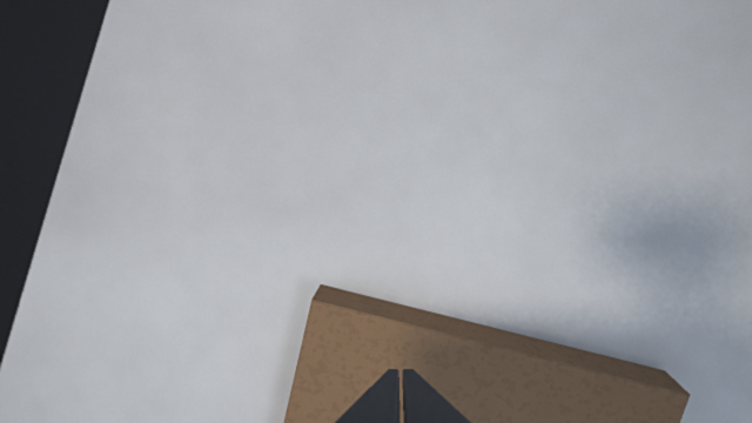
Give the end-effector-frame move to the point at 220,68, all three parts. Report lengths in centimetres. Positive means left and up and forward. [8.2, 9.6, 11.4]
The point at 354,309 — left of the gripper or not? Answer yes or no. Yes.
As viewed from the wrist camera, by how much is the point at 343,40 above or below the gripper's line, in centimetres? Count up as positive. 10.8
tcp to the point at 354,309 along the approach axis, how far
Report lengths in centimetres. 9.0
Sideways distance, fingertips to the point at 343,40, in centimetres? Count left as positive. 2.5
